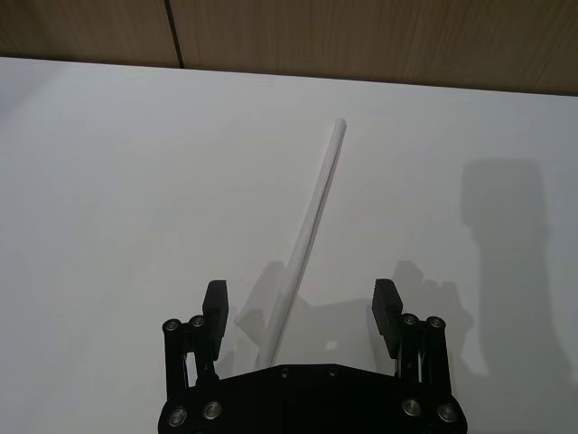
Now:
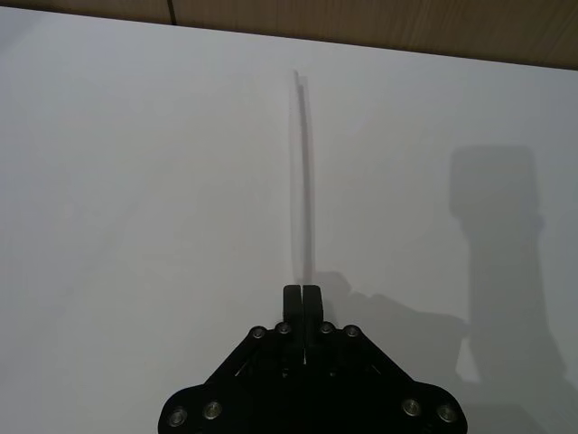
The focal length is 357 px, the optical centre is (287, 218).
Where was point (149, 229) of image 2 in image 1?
[162, 266]
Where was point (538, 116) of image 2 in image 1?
[533, 140]
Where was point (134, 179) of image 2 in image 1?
[147, 218]
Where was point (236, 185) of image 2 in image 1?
[243, 221]
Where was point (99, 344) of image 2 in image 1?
[118, 381]
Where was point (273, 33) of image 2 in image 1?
[274, 71]
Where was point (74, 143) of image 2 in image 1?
[90, 185]
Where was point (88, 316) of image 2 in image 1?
[106, 353]
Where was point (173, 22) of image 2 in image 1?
[181, 65]
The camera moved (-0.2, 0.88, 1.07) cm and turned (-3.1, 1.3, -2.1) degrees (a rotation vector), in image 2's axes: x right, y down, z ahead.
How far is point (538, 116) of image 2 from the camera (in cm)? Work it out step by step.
Match in image 1: (533, 140)
Lens distortion: small
Without the rotation = (533, 140) rotated by (3.1, -1.3, 2.1) degrees = (527, 130)
Parallax in y = 130 - 116 = 14 px
Pixels from centre = 130 - 218 = -88 px
Depth = (focal length · move down - pixels from centre · move ahead) / parallax = (357 · 0.88 - (-88) · 1.07) / 14 = (314.16 - (-94.16)) / 14 = 408.32 / 14 = 29.2 cm
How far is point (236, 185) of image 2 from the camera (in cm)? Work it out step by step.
Match in image 1: (243, 221)
Lens distortion: small
Without the rotation = (243, 221) rotated by (3.1, -1.3, 2.1) degrees = (235, 200)
Parallax in y = 200 - 185 = 15 px
Pixels from centre = 200 - 218 = -18 px
Depth = (focal length · move down - pixels from centre · move ahead) / parallax = (357 · 0.88 - (-18) · 1.07) / 15 = (314.16 - (-19.26)) / 15 = 333.42 / 15 = 22.2 cm
